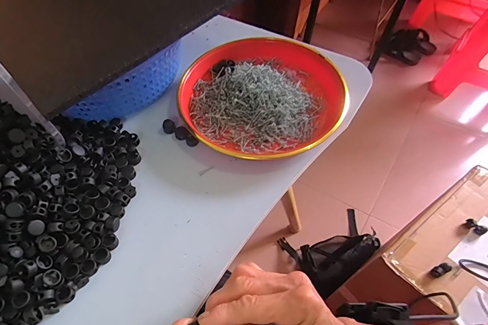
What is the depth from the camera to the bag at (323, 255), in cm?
97.0
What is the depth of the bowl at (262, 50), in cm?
40.8
